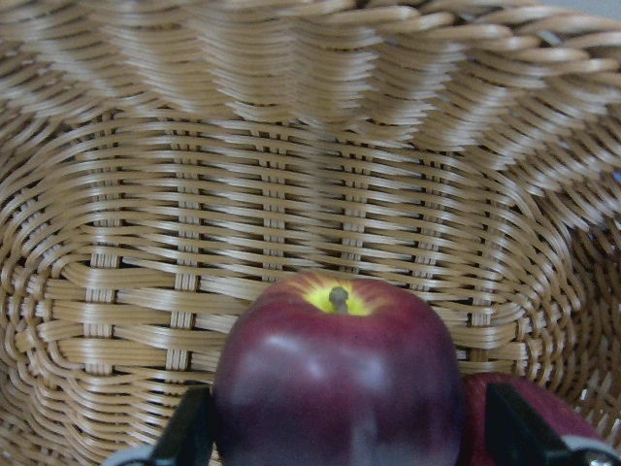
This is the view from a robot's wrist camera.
The z-distance from the camera to pixel (x=347, y=57) is 13 centimetres.
The z-distance from the camera to pixel (x=539, y=363) is 20 centimetres.
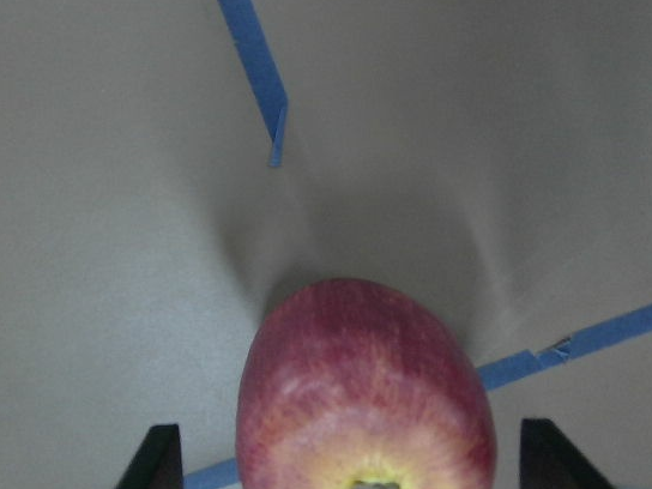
The z-distance from the camera to pixel (x=583, y=120) is 19 centimetres.
The z-distance from the camera to pixel (x=158, y=233) is 19 centimetres.
